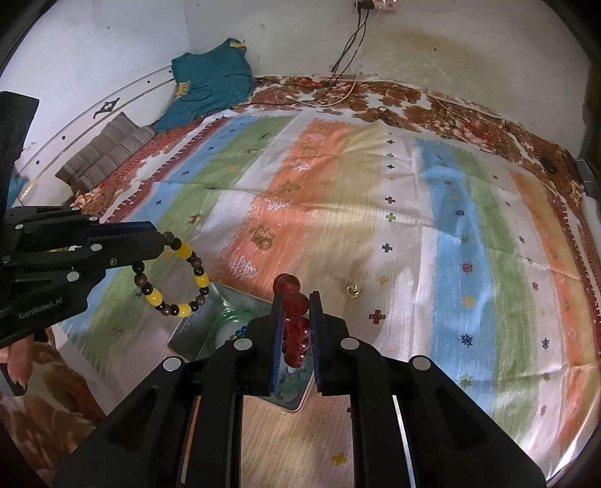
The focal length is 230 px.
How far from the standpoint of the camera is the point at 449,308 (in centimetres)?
26.0

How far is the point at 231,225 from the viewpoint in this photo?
369mm

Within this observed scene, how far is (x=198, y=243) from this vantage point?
0.34m

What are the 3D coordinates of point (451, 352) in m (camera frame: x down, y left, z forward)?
(0.134, -0.189, 0.220)

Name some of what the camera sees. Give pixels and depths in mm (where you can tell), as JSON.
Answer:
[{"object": "red bead bracelet", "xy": [295, 319]}, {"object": "green bangle", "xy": [225, 325]}, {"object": "tray", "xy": [195, 327], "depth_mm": 217}]

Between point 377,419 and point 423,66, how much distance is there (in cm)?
107.1

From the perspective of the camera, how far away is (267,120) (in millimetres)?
639

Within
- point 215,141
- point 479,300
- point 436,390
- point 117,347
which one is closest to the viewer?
point 436,390

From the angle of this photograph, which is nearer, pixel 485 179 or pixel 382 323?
pixel 382 323

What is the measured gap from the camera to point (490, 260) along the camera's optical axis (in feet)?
0.97

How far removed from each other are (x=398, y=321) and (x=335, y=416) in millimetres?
135

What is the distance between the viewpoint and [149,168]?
0.54 metres

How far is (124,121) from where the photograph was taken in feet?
2.06

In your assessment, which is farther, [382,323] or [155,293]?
[382,323]

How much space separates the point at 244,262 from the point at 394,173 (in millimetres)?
344

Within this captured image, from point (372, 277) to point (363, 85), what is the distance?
85.1 centimetres

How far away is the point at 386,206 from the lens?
37.7 centimetres

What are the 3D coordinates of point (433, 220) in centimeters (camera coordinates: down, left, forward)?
(-4.3, -23.0, 35.1)
